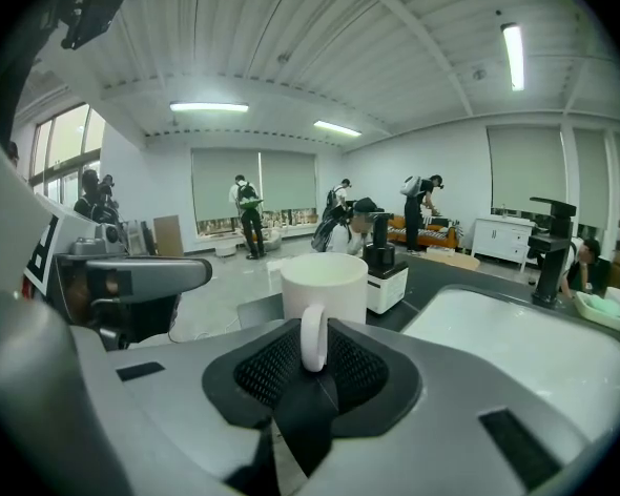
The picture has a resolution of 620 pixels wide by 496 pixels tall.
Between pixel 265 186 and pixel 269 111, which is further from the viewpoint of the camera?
pixel 265 186

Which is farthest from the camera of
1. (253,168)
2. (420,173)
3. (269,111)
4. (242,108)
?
(253,168)

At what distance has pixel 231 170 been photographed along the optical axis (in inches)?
134.27

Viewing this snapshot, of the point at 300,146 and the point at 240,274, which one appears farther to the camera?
the point at 300,146

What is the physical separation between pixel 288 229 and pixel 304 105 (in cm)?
291.8

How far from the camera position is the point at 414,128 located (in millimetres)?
2627

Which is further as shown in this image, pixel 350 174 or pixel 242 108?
pixel 350 174

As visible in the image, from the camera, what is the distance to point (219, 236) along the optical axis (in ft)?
11.594

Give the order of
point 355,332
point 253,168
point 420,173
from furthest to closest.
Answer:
1. point 253,168
2. point 420,173
3. point 355,332

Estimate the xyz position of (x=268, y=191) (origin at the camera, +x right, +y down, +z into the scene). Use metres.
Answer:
(-1.105, -1.490, 3.996)

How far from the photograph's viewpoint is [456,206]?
2494 millimetres

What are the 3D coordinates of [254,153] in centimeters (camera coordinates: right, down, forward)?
(-140.7, -238.2, 354.4)

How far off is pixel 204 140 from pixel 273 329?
4472 millimetres

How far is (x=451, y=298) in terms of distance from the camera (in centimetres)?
23.4

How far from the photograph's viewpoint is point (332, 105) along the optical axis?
226.1cm

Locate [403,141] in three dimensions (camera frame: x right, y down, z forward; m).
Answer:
(2.267, -2.582, 3.073)

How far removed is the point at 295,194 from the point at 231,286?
321.4 centimetres

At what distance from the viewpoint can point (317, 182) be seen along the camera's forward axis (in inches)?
178.33

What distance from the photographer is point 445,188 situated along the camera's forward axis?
8.558 ft

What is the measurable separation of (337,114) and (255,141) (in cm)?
212.1

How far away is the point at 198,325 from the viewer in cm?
121.1

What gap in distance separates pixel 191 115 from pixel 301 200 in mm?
3347

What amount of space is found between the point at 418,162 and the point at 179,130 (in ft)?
17.817
